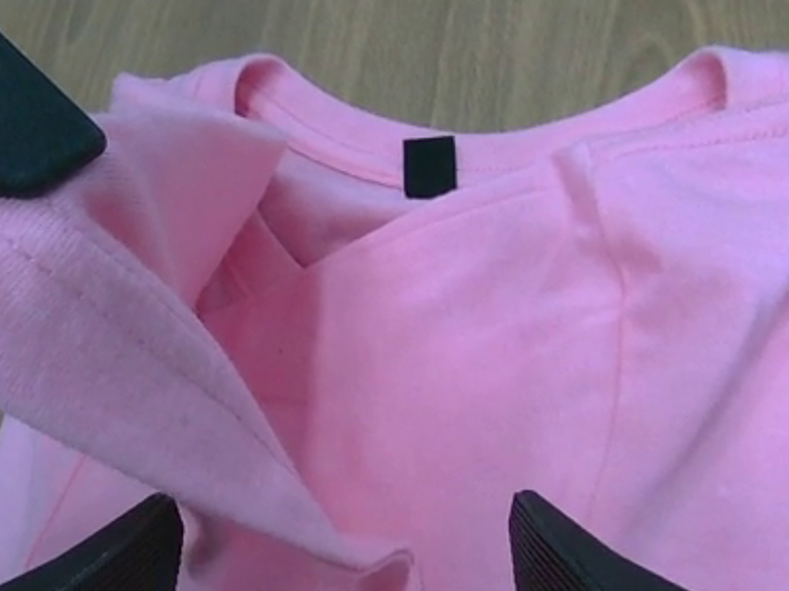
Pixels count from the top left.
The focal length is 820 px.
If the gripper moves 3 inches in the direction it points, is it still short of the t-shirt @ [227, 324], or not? yes
